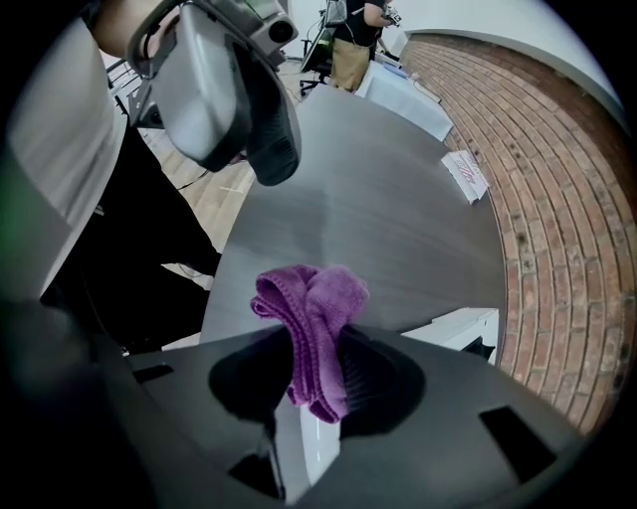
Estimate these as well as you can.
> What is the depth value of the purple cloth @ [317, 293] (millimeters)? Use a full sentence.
The purple cloth @ [317, 293] appears at a camera distance of 101 mm.
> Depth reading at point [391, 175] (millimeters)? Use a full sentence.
The scene depth at point [391, 175] is 270 mm.
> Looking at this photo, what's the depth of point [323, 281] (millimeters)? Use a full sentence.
From the viewpoint of this photo, point [323, 281] is 105 mm away.
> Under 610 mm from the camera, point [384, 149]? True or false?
True
